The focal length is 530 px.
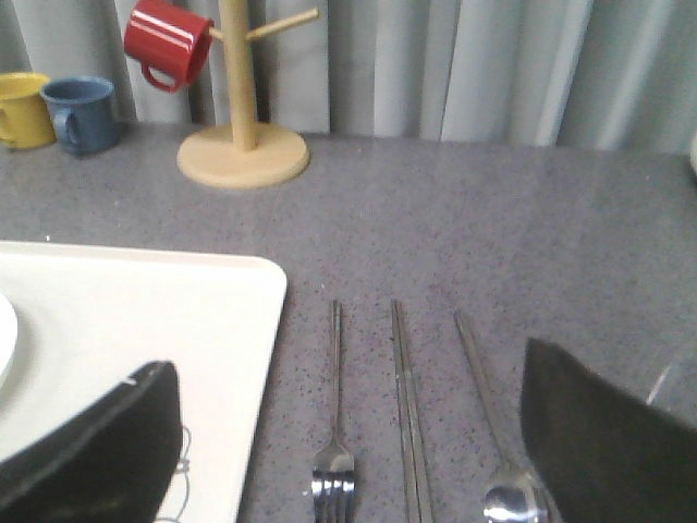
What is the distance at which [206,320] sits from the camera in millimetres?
410

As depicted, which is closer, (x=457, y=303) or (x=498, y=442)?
(x=498, y=442)

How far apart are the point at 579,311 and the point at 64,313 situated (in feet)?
1.319

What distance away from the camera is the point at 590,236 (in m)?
0.520

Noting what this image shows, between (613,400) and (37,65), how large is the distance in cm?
75.4

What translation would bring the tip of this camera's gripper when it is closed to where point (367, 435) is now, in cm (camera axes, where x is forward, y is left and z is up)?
(22.4, -1.1, -8.6)

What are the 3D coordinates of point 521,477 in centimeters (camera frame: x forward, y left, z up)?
(32.2, -10.5, -13.6)

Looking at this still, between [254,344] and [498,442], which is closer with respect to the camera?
[498,442]

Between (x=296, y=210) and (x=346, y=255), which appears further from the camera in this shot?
(x=296, y=210)

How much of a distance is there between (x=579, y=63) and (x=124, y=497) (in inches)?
26.72

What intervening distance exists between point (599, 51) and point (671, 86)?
10.4cm

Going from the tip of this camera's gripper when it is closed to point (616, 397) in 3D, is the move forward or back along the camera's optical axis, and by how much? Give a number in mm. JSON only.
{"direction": "back", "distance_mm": 26}

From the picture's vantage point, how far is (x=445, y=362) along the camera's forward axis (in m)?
0.390

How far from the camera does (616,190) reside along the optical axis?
0.592 m

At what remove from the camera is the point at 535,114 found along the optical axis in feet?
2.204

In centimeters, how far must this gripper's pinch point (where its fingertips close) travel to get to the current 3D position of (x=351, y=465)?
22.4

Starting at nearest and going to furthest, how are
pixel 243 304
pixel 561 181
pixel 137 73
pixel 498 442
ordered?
pixel 498 442
pixel 243 304
pixel 561 181
pixel 137 73

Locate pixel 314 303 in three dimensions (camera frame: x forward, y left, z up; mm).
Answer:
(433, 25, -44)

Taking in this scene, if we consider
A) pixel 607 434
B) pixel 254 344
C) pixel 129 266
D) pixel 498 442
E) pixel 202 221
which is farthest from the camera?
pixel 202 221

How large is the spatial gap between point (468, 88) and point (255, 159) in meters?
0.270

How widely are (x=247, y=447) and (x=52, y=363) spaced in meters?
0.155

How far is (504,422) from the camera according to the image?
351 mm

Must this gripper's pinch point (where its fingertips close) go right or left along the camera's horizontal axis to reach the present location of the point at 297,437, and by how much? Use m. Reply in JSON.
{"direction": "left", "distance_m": 0.033}

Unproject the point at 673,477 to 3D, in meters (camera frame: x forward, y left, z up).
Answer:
(0.069, -0.042, -0.029)

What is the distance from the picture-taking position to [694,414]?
36.0cm

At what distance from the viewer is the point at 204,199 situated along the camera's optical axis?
54.6cm

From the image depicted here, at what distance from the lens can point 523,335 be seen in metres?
0.414
